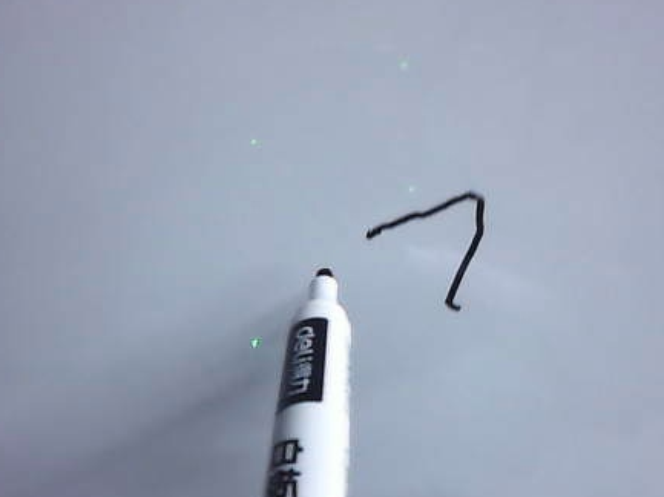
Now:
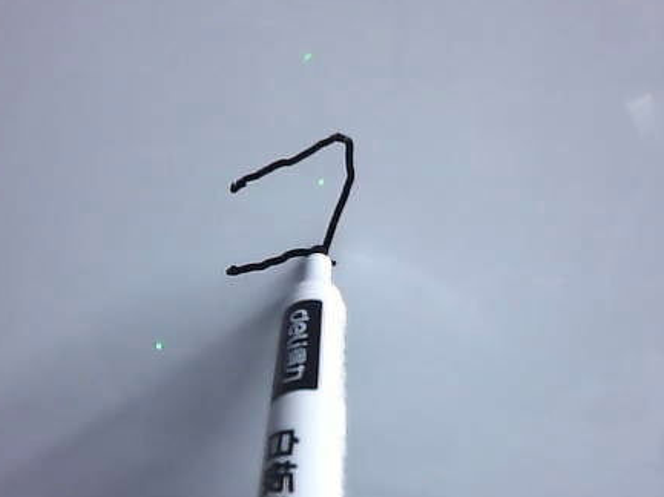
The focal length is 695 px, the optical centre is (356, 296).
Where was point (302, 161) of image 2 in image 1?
[435, 215]
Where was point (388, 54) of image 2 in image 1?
[524, 123]
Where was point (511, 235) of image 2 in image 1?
[633, 295]
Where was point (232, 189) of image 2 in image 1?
[368, 236]
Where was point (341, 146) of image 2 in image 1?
[472, 203]
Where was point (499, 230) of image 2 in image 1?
[621, 290]
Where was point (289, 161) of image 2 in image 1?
[422, 214]
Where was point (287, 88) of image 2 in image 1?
[426, 149]
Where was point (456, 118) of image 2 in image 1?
[585, 184]
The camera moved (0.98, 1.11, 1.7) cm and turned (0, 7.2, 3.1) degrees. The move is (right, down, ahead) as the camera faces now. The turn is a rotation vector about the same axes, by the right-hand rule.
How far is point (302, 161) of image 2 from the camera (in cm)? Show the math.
In image 1: (435, 215)
Lens distortion: small
Corrected for the turn = (435, 215) rotated by (0, -7.2, -3.1) degrees = (343, 214)
Disparity in y = 214 - 161 = 53 px
Pixels from centre = 214 - 296 = -82 px
Depth = (focal length × move down - pixels from centre × move ahead) / disparity = (695 × 1.11 - (-82) × 1.7) / 53 = (771.45 - (-139.4)) / 53 = 910.85 / 53 = 17.2 cm
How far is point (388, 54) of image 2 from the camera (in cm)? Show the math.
In image 1: (524, 123)
Lens distortion: small
Corrected for the turn = (524, 123) rotated by (0, -7.2, -3.1) degrees = (425, 120)
Disparity in y = 120 - 54 = 66 px
Pixels from centre = 120 - 296 = -176 px
Depth = (focal length × move down - pixels from centre × move ahead) / disparity = (695 × 1.11 - (-176) × 1.7) / 66 = (771.45 - (-299.2)) / 66 = 1070.65 / 66 = 16.2 cm
